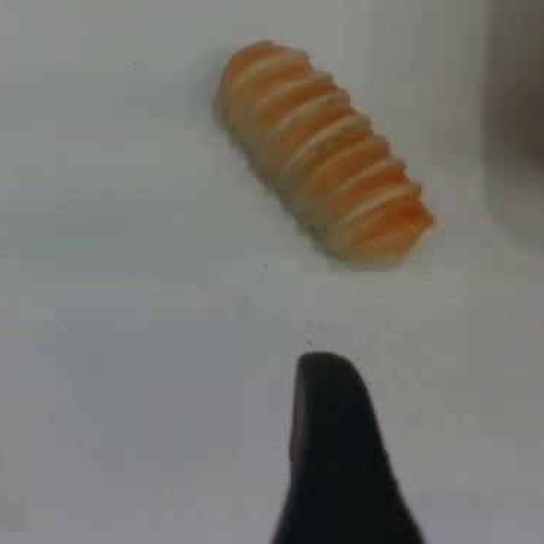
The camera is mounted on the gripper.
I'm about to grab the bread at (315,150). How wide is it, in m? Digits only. 0.061
